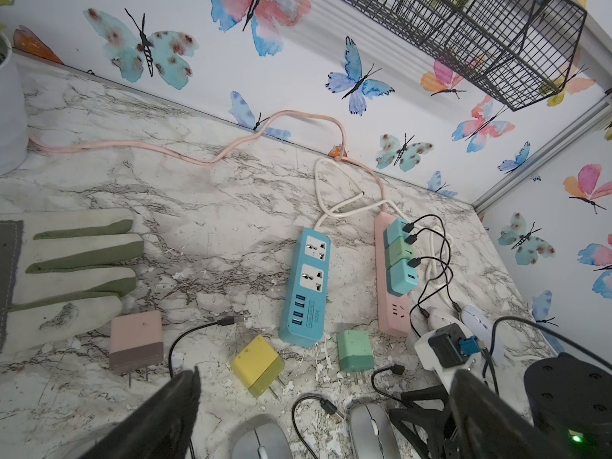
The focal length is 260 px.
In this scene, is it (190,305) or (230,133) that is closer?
(190,305)

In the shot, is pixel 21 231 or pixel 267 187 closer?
pixel 21 231

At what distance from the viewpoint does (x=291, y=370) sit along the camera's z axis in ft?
1.03

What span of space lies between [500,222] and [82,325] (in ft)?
3.18

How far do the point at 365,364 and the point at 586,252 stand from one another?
644 millimetres

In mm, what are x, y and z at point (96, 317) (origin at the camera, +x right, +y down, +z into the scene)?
(-201, 80, 259)

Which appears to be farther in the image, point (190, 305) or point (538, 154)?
point (538, 154)

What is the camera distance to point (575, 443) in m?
0.15

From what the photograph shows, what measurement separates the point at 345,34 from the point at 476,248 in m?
0.56

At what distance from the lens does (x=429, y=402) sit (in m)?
0.33

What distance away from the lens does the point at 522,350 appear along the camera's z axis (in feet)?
1.65

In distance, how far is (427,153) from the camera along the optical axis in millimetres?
656

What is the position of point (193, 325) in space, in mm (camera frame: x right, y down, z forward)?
(-128, 104, 301)

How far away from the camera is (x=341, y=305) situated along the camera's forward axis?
0.39 meters

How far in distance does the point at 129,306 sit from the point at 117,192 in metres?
0.15

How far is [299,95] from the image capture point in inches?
20.39

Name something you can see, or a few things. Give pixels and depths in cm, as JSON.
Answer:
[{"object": "blue power strip", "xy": [305, 285], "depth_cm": 34.9}]

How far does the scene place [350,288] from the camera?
0.42 m
